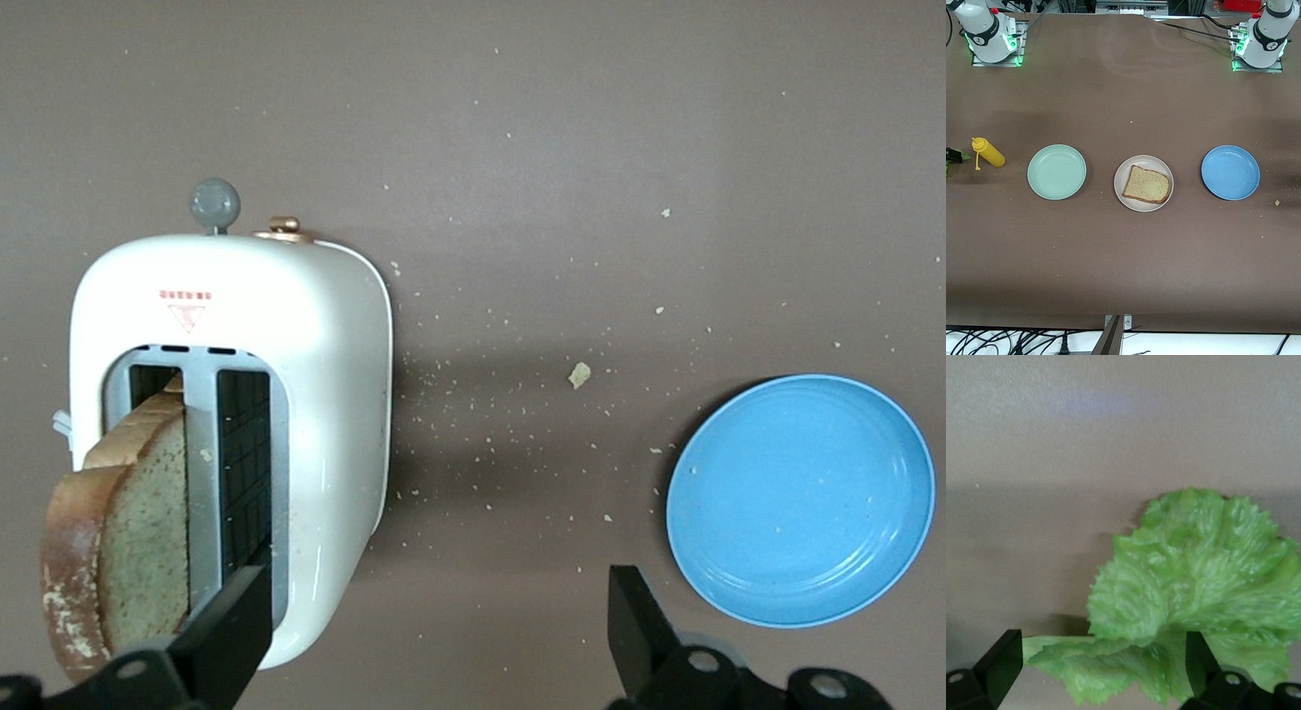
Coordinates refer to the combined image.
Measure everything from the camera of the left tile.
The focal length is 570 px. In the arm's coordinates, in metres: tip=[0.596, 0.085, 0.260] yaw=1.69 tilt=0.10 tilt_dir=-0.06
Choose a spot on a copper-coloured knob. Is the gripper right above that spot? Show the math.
Copper-coloured knob: pixel (284, 225)
Going straight down, the gripper lands at: (470, 378)
Error right in the image: about -0.113 m
Error up in the image: about 0.112 m
Image right, in the arm's axes = (cos(yaw), sin(yaw)) = (cos(1.69), sin(1.69)) = (-0.119, 0.993)
Image up, in the arm's axes = (-sin(yaw), cos(yaw)) = (-0.993, -0.119)
Move = error right * image right + error up * image up = -0.113 * (-0.119, 0.993) + 0.112 * (-0.993, -0.119) = (-0.098, -0.126) m
Goal = tip + move = (0.596, 0.085) + (-0.098, -0.126) = (0.498, -0.041) m
Length of the move = sqrt((-0.098)^2 + (-0.126)^2) = 0.160 m
Lined up (within 0.02 m)? 0.160 >= 0.02, so no
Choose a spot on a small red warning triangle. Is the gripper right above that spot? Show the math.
Small red warning triangle: pixel (186, 311)
Going straight down, the gripper lands at: (470, 378)
Error right in the image: about -0.122 m
Error up in the image: about 0.069 m
Image right, in the arm's axes = (cos(yaw), sin(yaw)) = (cos(1.69), sin(1.69)) = (-0.119, 0.993)
Image up, in the arm's axes = (-sin(yaw), cos(yaw)) = (-0.993, -0.119)
Move = error right * image right + error up * image up = -0.122 * (-0.119, 0.993) + 0.069 * (-0.993, -0.119) = (-0.054, -0.129) m
Goal = tip + move = (0.596, 0.085) + (-0.054, -0.129) = (0.542, -0.044) m
Length of the move = sqrt((-0.054)^2 + (-0.129)^2) = 0.140 m
Lined up (within 0.02 m)? 0.140 >= 0.02, so no
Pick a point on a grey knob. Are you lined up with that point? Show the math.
Grey knob: pixel (215, 201)
Going straight down, the gripper lands at: (470, 378)
Error right in the image: about -0.114 m
Error up in the image: about 0.119 m
Image right, in the arm's axes = (cos(yaw), sin(yaw)) = (cos(1.69), sin(1.69)) = (-0.119, 0.993)
Image up, in the arm's axes = (-sin(yaw), cos(yaw)) = (-0.993, -0.119)
Move = error right * image right + error up * image up = -0.114 * (-0.119, 0.993) + 0.119 * (-0.993, -0.119) = (-0.105, -0.127) m
Goal = tip + move = (0.596, 0.085) + (-0.105, -0.127) = (0.491, -0.042) m
Length of the move = sqrt((-0.105)^2 + (-0.127)^2) = 0.165 m
Lined up (within 0.02 m)? 0.165 >= 0.02, so no
